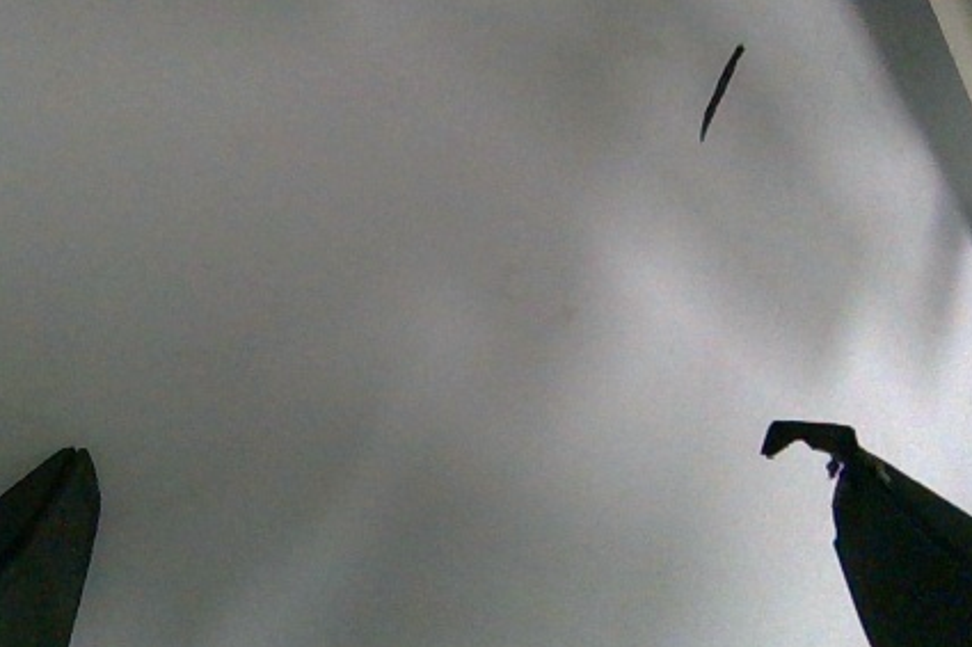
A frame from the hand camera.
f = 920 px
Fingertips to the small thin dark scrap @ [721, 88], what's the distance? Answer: About 116 millimeters.
